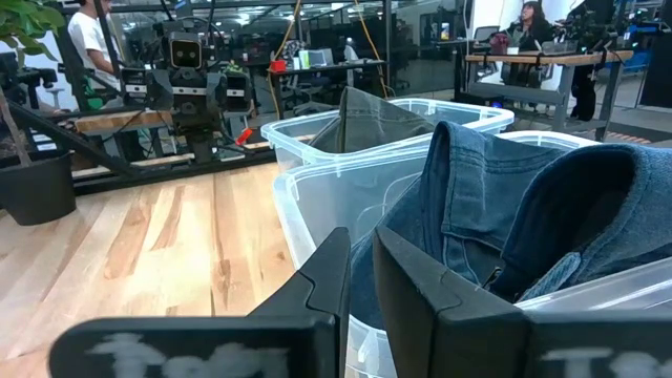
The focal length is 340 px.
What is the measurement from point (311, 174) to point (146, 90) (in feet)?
1.218

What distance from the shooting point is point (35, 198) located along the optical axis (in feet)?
1.728

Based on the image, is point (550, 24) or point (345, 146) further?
point (550, 24)

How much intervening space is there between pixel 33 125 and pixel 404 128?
62.5cm

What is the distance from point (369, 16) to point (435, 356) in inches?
200.30

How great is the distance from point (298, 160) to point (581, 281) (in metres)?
0.242

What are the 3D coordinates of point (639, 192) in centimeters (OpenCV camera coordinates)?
(10.8, 0.2, 11.9)

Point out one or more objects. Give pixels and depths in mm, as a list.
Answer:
- blue denim hat (525, 211): 173 mm

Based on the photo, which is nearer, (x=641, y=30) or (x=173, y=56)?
(x=173, y=56)

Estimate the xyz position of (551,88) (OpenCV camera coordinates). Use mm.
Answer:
(2090, -956, 3256)

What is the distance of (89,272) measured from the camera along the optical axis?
41.1cm

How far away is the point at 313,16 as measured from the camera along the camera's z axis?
14.805ft

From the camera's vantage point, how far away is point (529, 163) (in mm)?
273

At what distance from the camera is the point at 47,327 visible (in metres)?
0.329

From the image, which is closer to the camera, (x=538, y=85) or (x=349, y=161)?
(x=349, y=161)

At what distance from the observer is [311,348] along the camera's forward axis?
0.120ft

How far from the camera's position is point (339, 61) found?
4.726 m

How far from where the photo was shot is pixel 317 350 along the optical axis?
0.039 meters
